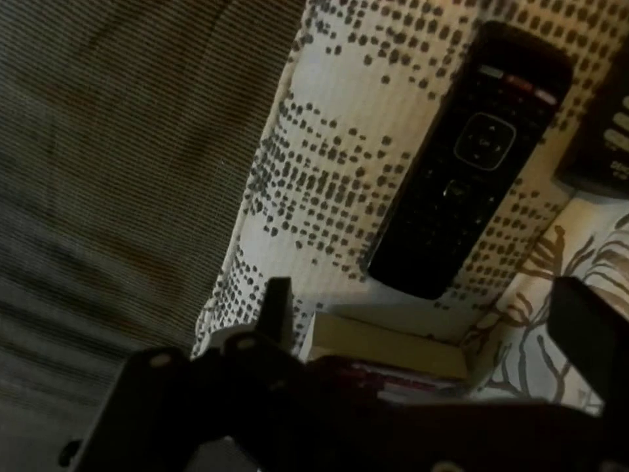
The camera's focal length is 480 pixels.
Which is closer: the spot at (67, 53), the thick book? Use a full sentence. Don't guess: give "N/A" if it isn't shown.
Of the spot at (67, 53) and the thick book, the shallower in depth is the thick book.
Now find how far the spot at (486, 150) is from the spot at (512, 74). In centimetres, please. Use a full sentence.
In the real scene, the spot at (512, 74) and the spot at (486, 150) are separated by 3.8 centimeters, point to point.
